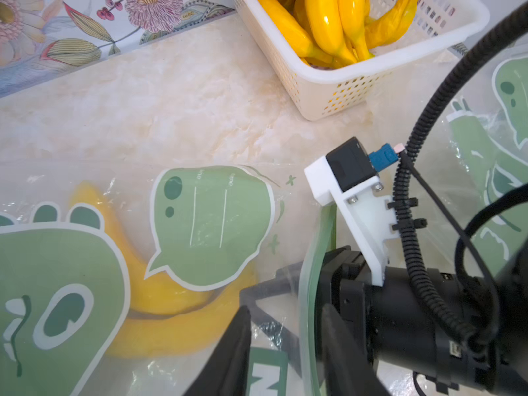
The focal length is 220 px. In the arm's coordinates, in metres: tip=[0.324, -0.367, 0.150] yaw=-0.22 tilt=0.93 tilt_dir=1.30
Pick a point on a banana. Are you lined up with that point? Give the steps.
Banana: at (175, 329)
Spot straight below the gripper: (277, 313)
Gap right in the picture: about -0.095 m
Gap up in the picture: about -0.012 m
Picture right, in the arm's axes = (cos(yaw), sin(yaw)) = (cos(-0.22), sin(-0.22)) = (0.976, -0.218)
Picture up, in the arm's axes = (-sin(yaw), cos(yaw)) = (0.218, 0.976)
Move = gap right * picture right + gap up * picture up = -0.095 * (0.976, -0.218) + (-0.012) * (0.218, 0.976) = (-0.095, 0.009) m
Target = tip + move = (0.324, -0.367) + (-0.095, 0.009) = (0.229, -0.358) m
Distance to move = sqrt((-0.095)^2 + 0.009^2) = 0.095 m
Lined up (within 0.02 m)? 0.095 >= 0.02, so no
